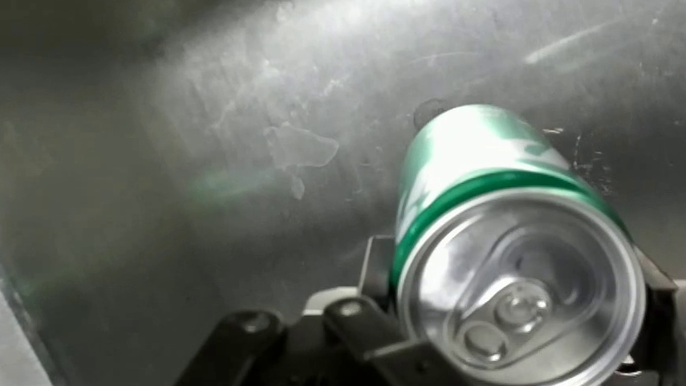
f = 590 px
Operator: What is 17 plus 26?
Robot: It's 43
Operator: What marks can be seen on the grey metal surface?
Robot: Scratches and pale, blotchy stains
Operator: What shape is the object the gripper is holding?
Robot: It is a cylinder with a round, flat end.
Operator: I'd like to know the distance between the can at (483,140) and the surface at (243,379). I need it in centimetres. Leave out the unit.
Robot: 9.7
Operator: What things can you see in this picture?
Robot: A green and white drink can, a dark gripper and a scuffed grey metal surface are in view.
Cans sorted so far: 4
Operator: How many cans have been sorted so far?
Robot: 4 cans
